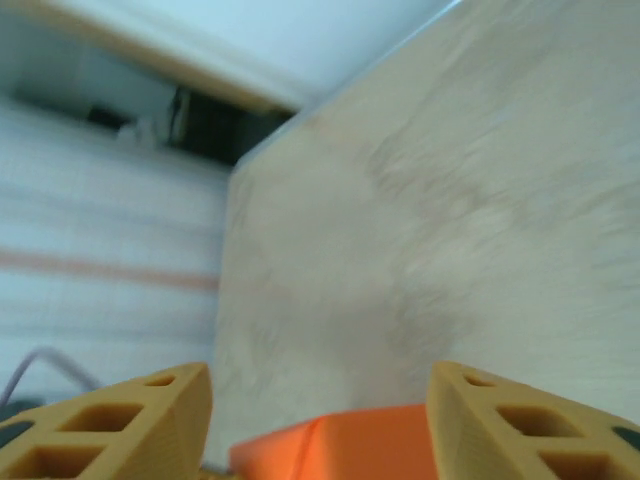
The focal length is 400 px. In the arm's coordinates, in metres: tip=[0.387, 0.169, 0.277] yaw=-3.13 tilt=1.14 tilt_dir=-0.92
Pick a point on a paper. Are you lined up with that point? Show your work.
Paper: at (350, 444)
Spot straight below the gripper: right of the image
Error right in the image ≈ -0.138 m
Error up in the image ≈ -0.039 m
Image right, in the arm's axes = (cos(yaw), sin(yaw)) = (cos(-3.13), sin(-3.13)) = (-1.000, -0.012)
Image up, in the arm's axes = (-sin(yaw), cos(yaw)) = (0.012, -1.000)
Move = error right * image right + error up * image up = -0.138 * (-1.000, -0.012) + (-0.039) * (0.012, -1.000) = (0.138, 0.041) m
Goal = tip + move = (0.387, 0.169) + (0.138, 0.041) = (0.525, 0.210) m
Length of the move = sqrt(0.138^2 + 0.041^2) = 0.144 m
Lined up (within 0.02 m)? 0.144 >= 0.02, so no
